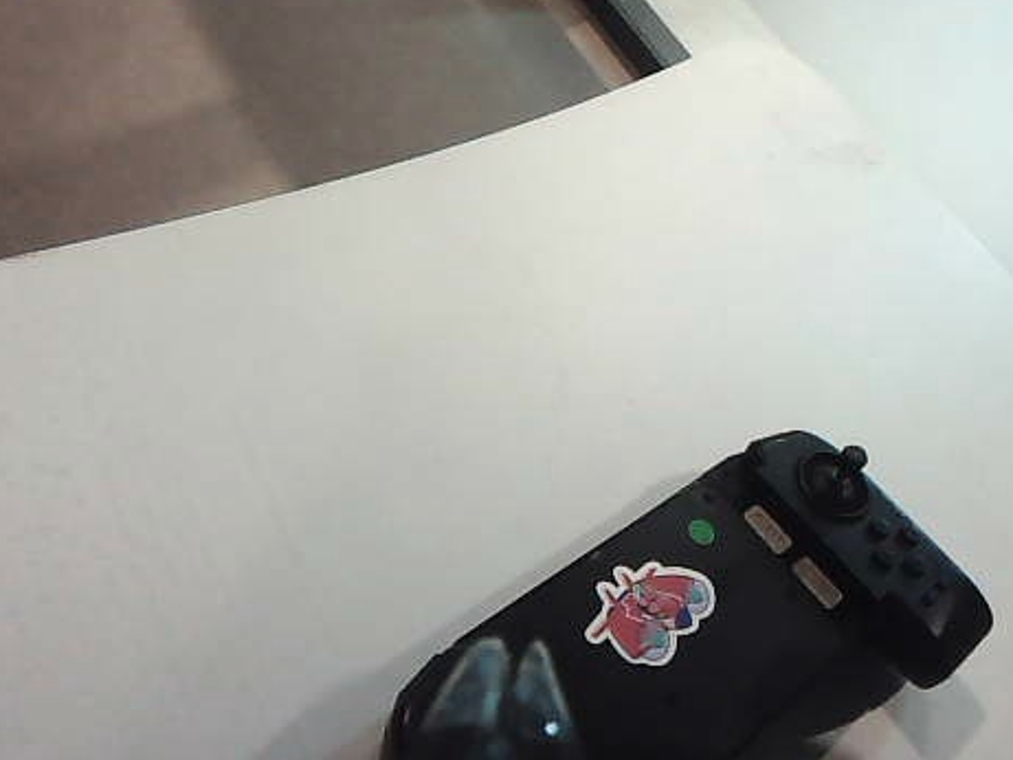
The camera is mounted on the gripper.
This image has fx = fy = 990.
<question>To pick up the red sticker at <647, 607>, how wide is it across? Give it in centimetres. Digits only.</question>
<answer>3.4</answer>
<question>What's the 3D distance the remote at <763, 640> to the desk at <324, 418>? Give it in centimetres. Digits only.</question>
<answer>17.7</answer>
<question>Can you tell how far the desk at <324, 418> is from the camera? Give it in centimetres. Digits only.</question>
<answer>37.1</answer>
